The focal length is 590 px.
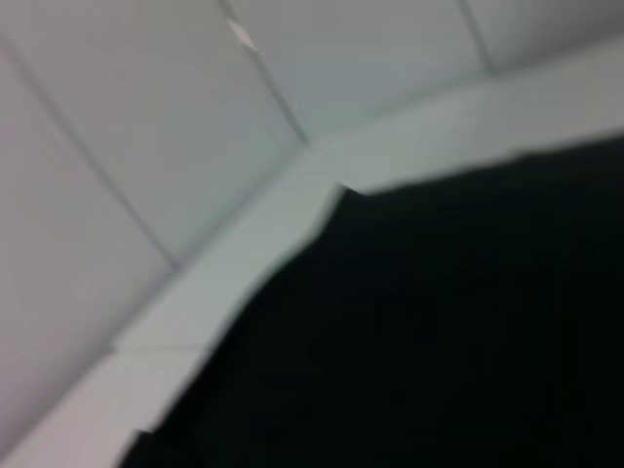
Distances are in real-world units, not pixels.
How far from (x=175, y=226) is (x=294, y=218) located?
292 mm

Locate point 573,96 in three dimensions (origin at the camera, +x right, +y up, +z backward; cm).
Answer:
(28.8, 15.8, -67.0)

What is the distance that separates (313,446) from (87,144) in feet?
2.181

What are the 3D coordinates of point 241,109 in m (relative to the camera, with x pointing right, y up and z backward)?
(-0.146, 0.243, -1.131)

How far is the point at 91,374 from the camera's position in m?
0.759

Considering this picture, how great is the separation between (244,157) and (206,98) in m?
0.129

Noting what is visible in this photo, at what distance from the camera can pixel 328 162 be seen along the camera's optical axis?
0.938 m

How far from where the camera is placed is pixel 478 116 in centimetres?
76.6

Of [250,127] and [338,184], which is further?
[250,127]

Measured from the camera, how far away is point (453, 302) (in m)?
0.479

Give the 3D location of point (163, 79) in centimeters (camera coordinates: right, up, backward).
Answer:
(-26.3, 26.8, -101.4)

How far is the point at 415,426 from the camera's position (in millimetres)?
395

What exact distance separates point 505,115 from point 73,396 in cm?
63.3

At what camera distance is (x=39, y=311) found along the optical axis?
2.792 feet

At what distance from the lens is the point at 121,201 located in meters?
0.950

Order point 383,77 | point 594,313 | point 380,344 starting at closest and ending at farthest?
point 594,313 → point 380,344 → point 383,77

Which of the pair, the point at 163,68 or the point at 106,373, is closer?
the point at 106,373

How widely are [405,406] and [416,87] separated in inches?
27.73

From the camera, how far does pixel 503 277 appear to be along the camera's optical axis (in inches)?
18.50

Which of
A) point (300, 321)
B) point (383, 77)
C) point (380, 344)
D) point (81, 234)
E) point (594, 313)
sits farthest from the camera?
point (383, 77)

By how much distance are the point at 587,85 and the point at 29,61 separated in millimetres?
748

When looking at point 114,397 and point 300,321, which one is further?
point 114,397

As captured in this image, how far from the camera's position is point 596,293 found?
40.4 cm
